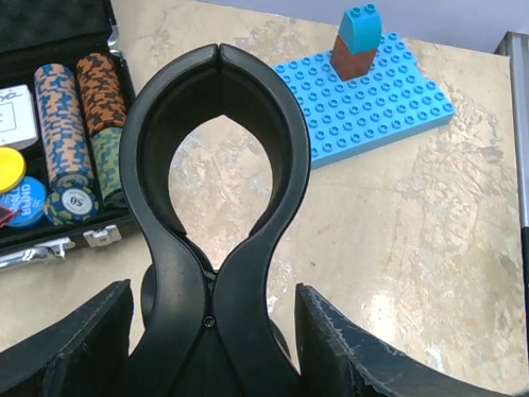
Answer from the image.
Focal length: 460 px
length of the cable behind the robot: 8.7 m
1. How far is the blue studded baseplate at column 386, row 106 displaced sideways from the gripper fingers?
Right by 16.6 centimeters.
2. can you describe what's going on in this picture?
a black gripper reaches in over a beige, stone-look surface. on the left there's an open black case with stacks of poker chips and some other small items, and towards the back there's a blue studded toy plate with a couple of blocks stacked on it. a dark and silvery edge runs down the right side.
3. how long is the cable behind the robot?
the cable behind the robot is 8.7 m long.
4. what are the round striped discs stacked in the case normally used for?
betting in games like poker
